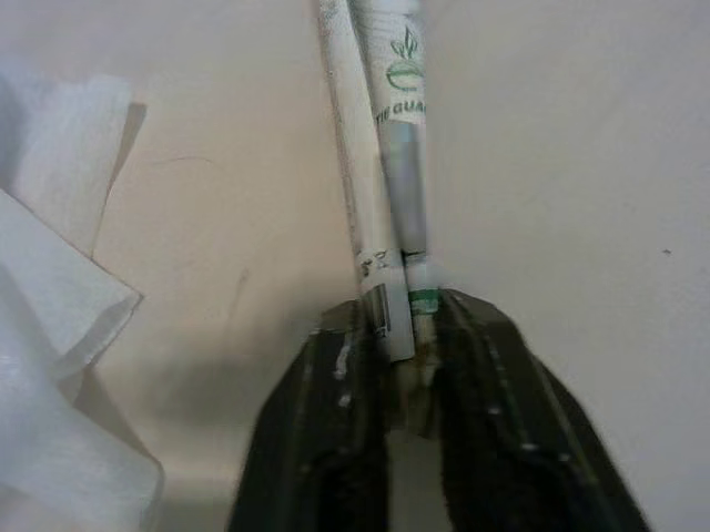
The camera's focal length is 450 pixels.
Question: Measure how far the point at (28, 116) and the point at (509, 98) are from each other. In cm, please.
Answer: 12.6

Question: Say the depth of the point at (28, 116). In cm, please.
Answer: 12.0

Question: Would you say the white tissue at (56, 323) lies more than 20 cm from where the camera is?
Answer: no

